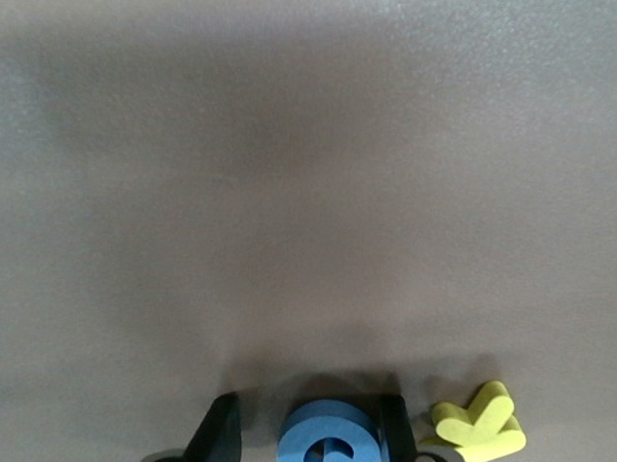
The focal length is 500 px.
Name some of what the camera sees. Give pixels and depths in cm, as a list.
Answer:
- blue letter [332, 451]: 15.0 cm
- yellow letter [478, 426]: 14.2 cm

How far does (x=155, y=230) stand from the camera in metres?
0.135

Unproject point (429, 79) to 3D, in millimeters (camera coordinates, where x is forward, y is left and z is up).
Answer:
(118, -29, 36)

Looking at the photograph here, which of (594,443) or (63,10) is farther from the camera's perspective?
(594,443)

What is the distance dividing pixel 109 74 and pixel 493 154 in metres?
0.096

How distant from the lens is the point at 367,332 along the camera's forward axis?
142mm

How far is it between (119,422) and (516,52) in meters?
0.154

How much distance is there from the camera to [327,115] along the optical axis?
4.82 inches

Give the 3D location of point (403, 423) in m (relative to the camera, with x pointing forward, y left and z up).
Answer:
(0.134, -0.026, -0.053)

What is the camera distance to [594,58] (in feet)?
0.374

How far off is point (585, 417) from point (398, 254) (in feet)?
0.268

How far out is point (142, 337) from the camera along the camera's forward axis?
0.480ft

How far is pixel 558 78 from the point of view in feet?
0.380

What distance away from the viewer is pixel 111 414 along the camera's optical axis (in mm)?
156

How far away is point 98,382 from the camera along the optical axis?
153 millimetres

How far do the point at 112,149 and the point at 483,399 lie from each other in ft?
0.404

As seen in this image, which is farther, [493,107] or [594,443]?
[594,443]
